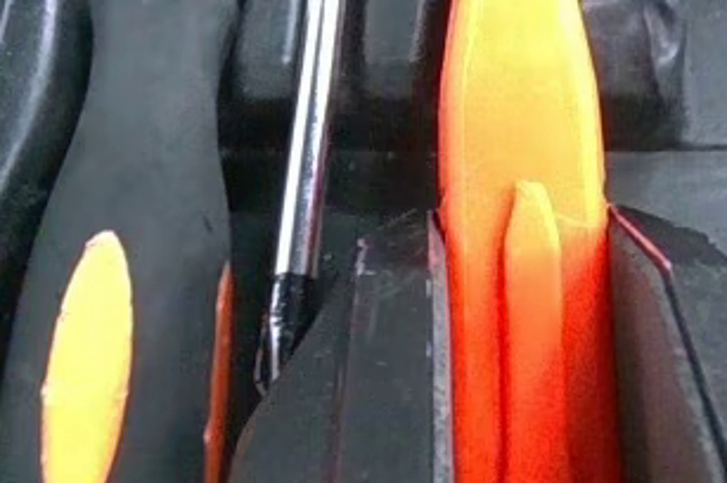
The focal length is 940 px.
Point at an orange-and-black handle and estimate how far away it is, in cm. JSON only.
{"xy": [112, 403], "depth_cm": 9.0}
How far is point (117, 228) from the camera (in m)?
0.096
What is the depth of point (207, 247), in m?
0.099
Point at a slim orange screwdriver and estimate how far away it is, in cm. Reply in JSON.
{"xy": [519, 332], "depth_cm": 8.6}
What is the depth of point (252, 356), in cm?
10.4
